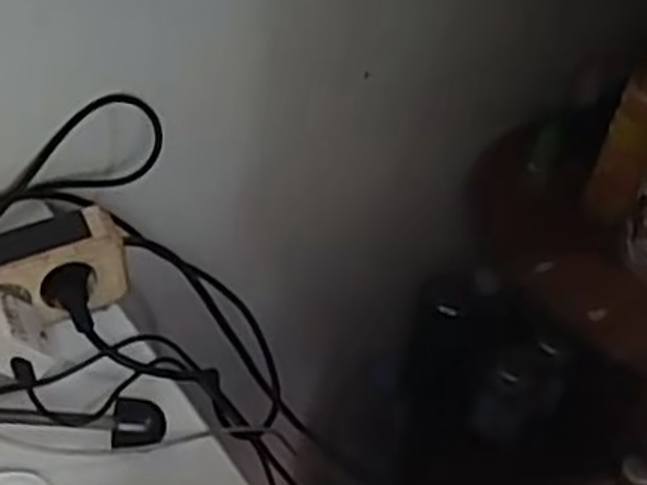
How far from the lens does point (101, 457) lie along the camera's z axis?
0.525 metres

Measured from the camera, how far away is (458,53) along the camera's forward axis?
1.063 metres

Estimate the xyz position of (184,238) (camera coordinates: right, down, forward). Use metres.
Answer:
(-0.161, -0.004, 1.083)

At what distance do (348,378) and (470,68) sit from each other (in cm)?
40.5

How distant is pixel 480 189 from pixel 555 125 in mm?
242

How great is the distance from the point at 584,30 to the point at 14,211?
68.2cm

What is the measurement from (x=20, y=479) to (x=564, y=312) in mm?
549

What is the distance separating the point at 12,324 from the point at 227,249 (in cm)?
57.8

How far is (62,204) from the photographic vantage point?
2.336ft

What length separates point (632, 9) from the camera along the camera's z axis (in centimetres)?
108.2

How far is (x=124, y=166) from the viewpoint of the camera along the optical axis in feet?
2.476

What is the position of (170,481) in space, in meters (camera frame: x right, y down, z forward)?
(-0.088, 0.136, 0.539)

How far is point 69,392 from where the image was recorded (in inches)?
22.25

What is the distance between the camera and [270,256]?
3.764ft

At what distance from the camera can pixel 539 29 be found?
1.072 m

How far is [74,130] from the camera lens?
70.3 centimetres

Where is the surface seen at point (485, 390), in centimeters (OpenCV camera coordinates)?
(18.8, 17.7, 119.0)
